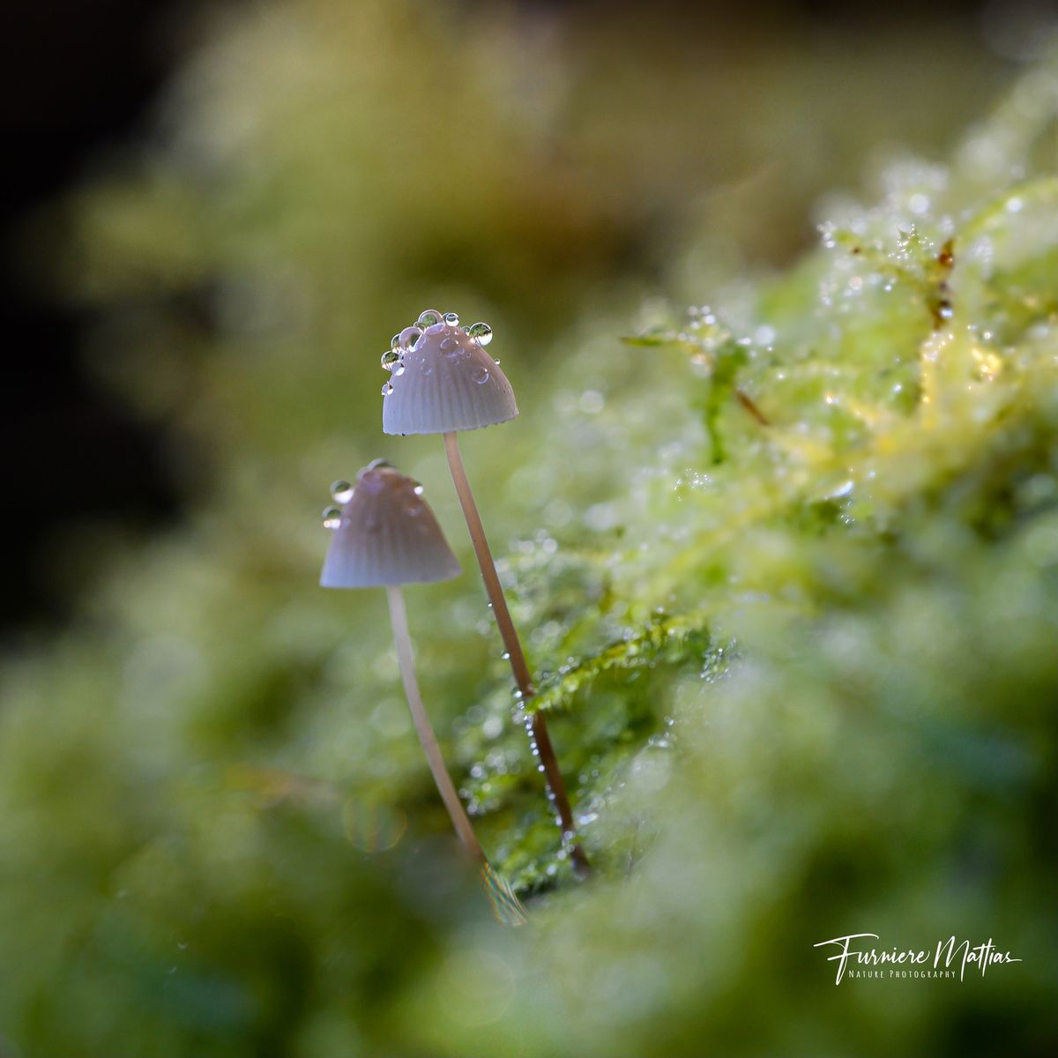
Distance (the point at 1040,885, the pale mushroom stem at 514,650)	3 centimeters
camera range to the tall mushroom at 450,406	8 centimeters
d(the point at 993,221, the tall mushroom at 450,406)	4 centimeters
